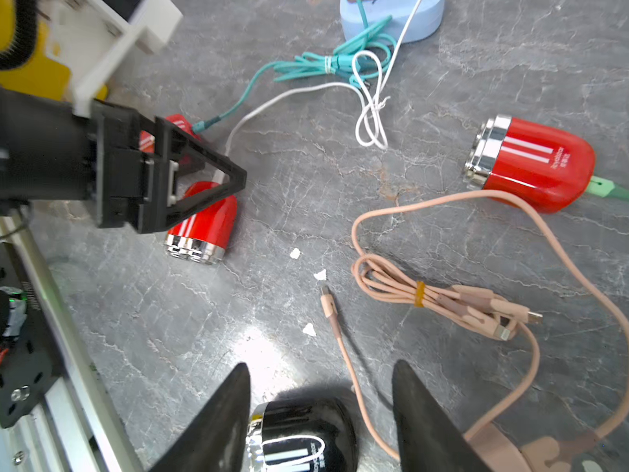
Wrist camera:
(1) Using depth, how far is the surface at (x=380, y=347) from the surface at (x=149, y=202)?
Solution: 181 millimetres
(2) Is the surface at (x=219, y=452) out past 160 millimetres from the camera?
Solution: no
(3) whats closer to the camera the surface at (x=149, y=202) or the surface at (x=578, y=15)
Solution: the surface at (x=149, y=202)
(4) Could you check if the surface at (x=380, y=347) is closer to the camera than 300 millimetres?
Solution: yes
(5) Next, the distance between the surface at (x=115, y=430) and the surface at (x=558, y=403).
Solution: 333 millimetres
